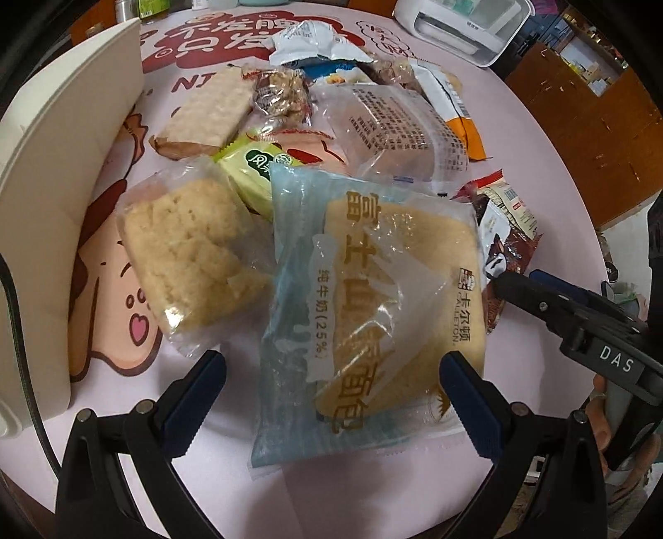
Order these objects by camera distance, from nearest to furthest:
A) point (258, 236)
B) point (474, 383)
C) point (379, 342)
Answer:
point (474, 383) → point (379, 342) → point (258, 236)

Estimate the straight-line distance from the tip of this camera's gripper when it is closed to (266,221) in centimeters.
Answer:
7.6

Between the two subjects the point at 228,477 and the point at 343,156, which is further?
the point at 343,156

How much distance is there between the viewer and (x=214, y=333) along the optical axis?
10.6 centimetres

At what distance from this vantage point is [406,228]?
117mm

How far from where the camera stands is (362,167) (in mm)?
143

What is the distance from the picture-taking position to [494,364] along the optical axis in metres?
0.150

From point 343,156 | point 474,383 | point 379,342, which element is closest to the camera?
point 474,383

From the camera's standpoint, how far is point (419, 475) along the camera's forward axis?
116mm

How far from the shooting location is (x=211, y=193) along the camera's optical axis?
10.7 centimetres

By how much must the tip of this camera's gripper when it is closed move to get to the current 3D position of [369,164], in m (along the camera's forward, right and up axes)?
(0.005, 0.023, 0.102)

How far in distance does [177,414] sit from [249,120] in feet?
0.619

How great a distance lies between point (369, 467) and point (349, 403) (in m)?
0.060

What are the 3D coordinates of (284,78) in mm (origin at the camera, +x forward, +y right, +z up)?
(139, -33, 146)

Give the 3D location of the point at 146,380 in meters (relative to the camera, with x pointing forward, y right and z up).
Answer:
(0.100, -0.096, -0.052)

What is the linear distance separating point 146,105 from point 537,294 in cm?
33.4

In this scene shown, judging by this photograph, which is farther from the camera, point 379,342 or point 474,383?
point 379,342

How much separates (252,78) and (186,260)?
0.145m

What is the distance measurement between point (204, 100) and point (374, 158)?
138mm

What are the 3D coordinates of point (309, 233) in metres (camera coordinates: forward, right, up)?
(0.105, -0.008, 0.020)

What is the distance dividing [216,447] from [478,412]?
12.0cm

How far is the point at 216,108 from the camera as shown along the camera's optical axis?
0.460 feet

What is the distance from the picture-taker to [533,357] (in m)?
0.161

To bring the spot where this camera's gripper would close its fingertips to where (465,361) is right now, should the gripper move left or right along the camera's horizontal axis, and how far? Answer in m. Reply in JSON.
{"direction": "right", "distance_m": 0.057}

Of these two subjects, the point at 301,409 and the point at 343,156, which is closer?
the point at 301,409

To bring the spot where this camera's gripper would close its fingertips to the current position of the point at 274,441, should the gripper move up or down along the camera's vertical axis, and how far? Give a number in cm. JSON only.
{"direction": "down", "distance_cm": 3.1}

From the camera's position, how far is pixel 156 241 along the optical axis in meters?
0.093
